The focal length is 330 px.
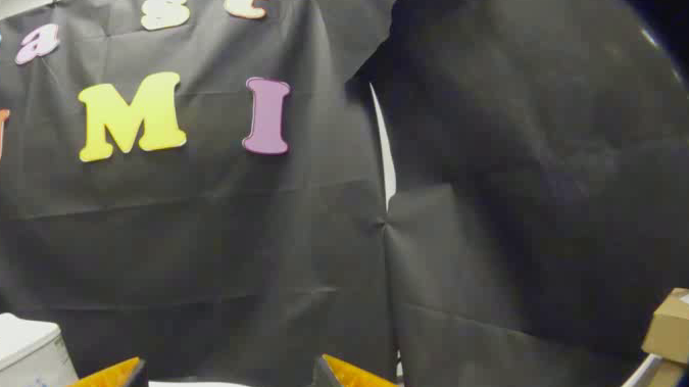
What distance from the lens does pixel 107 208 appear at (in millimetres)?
896

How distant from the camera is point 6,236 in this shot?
721mm

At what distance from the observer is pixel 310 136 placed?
1.125m

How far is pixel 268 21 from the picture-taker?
1.169m

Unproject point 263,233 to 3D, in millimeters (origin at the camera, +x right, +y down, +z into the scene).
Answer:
(-268, 152, 1068)

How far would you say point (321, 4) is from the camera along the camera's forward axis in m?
1.185

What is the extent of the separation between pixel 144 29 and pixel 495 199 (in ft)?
4.572

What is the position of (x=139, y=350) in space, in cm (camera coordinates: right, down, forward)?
(-70.0, 64.7, 87.4)

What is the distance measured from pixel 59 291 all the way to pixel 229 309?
65.6 centimetres

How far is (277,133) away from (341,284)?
621 millimetres

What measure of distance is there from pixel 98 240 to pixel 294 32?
118.1cm

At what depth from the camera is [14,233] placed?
0.740m

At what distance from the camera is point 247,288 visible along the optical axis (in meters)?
1.031

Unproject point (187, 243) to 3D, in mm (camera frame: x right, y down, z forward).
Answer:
(-510, 185, 977)

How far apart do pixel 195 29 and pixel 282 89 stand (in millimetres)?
485

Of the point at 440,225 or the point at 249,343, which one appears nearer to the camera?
the point at 440,225

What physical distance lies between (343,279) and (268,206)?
373mm

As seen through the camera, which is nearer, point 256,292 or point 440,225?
point 440,225

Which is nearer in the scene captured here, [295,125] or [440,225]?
[440,225]

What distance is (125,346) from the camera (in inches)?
33.77

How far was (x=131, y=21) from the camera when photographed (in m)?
0.990
